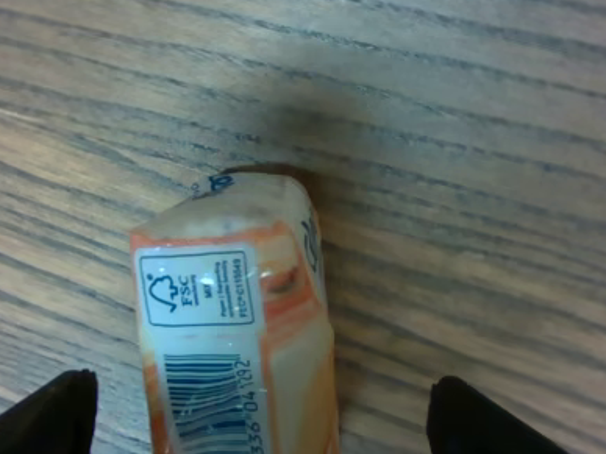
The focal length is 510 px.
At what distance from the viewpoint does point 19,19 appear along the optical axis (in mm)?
112

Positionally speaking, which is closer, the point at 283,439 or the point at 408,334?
the point at 283,439

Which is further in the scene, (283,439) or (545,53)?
(545,53)

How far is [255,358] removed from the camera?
0.072 m

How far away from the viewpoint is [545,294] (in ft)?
0.405

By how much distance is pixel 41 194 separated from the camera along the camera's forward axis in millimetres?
119

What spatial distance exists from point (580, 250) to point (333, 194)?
5.8cm

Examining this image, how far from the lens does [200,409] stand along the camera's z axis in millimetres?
73

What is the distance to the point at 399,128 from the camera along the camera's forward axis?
117 mm

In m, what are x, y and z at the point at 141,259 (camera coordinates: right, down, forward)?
(-0.023, 0.005, 0.070)

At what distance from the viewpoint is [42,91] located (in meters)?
0.115

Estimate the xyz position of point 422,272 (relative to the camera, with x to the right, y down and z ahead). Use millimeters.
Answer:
(28, 11, 123)

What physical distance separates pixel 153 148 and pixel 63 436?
0.212 ft

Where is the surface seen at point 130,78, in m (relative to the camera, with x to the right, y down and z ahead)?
(-0.040, -0.035, 0.114)

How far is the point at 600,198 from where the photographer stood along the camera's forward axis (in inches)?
4.70

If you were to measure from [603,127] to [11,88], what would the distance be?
13.6 centimetres

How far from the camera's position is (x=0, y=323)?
0.125 meters

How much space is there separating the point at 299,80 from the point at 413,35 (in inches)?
1.06

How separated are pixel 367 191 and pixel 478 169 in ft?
0.083

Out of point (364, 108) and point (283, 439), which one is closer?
point (283, 439)
